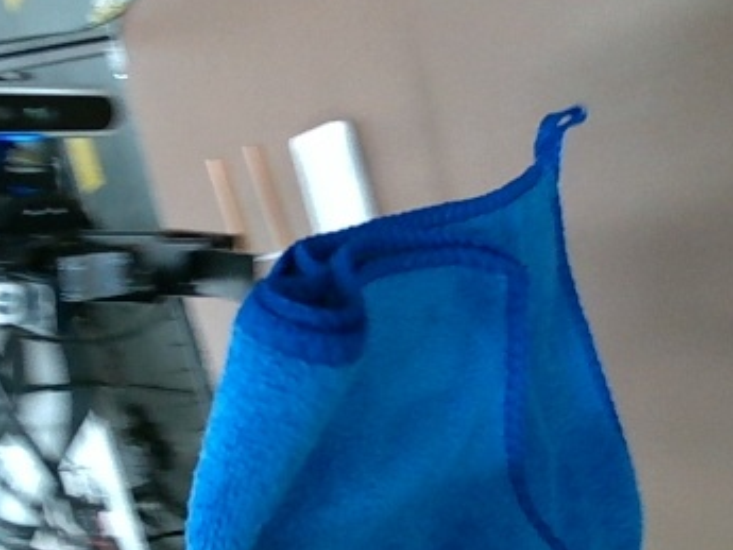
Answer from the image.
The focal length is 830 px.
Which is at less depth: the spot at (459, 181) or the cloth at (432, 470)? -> The cloth at (432, 470) is in front.
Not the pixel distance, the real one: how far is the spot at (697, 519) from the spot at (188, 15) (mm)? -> 891 millimeters or so.
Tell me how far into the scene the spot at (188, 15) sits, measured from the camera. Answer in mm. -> Approximately 1146 millimeters.
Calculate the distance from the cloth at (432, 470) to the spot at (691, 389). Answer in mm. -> Roughly 524 millimeters.
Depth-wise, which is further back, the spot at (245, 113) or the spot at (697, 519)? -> The farther one is the spot at (245, 113).
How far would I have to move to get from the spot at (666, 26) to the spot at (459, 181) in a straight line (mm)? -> ~249 millimeters
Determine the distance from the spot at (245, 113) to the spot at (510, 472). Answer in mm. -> Around 957 millimeters.
